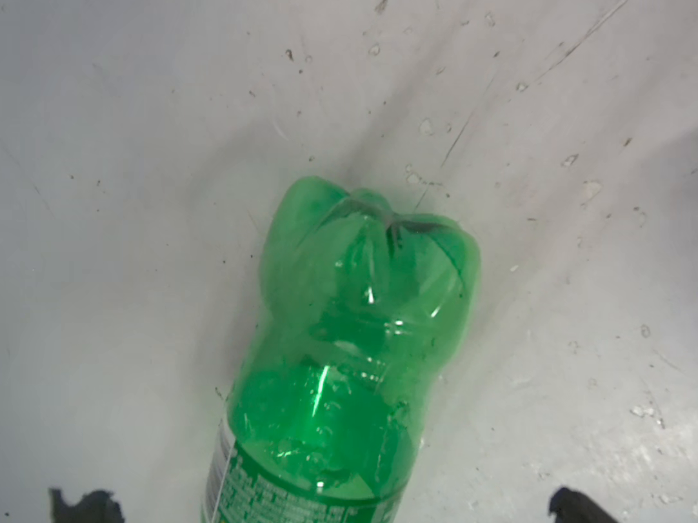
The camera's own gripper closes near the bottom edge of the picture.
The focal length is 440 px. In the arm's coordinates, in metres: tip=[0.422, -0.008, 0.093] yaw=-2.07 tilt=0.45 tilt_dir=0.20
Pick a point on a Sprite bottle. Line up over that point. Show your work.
Sprite bottle: at (335, 391)
Going straight down, the gripper lands at: (364, 464)
Gap right in the picture ≈ -0.008 m
Gap up in the picture ≈ 0.017 m
Picture right, in the arm's axes = (cos(yaw), sin(yaw)) = (cos(-2.07), sin(-2.07)) = (-0.479, -0.878)
Picture up, in the arm's axes = (-sin(yaw), cos(yaw)) = (0.878, -0.479)
Move = gap right × picture right + gap up × picture up = -0.008 × (-0.479, -0.878) + 0.017 × (0.878, -0.479) = (0.019, -0.001) m
Target = tip + move = (0.422, -0.008) + (0.019, -0.001) = (0.441, -0.009) m
Distance to move = √(0.019² + (-0.001)²) = 0.019 m
Lined up already (within 0.02 m)? 0.019 < 0.02, so yes
